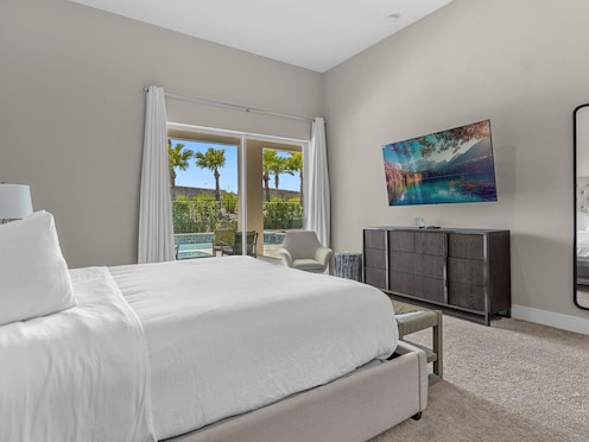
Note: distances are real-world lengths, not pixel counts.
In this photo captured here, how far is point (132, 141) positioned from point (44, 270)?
330 cm

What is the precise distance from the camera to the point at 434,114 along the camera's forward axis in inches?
165

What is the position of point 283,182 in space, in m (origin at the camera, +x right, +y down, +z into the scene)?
(-0.17, -0.61, 5.64)

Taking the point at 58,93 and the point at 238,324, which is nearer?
the point at 238,324

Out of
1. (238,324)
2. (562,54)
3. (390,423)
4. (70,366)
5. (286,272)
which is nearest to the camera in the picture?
(70,366)

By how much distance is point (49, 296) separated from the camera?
1326 mm

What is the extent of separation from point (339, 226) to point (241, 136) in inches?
80.4

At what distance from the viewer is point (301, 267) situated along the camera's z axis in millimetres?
4320

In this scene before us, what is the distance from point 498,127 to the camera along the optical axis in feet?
11.8

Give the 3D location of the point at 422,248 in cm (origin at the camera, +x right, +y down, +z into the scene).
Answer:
(139, 30, 383)

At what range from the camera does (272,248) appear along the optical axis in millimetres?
5469

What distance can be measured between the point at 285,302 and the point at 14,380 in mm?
930

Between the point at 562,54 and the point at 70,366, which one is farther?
the point at 562,54

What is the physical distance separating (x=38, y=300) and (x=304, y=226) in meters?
4.63

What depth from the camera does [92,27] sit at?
4066 mm

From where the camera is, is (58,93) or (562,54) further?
(58,93)

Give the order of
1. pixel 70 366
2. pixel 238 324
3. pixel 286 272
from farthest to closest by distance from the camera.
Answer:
pixel 286 272, pixel 238 324, pixel 70 366

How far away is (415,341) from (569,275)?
154cm

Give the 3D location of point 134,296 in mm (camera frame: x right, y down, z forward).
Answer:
(-755, 358, 1712)

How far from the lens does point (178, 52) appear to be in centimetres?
458

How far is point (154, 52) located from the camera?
4423mm

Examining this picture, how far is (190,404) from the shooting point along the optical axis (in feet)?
3.90

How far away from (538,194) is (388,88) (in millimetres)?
2365
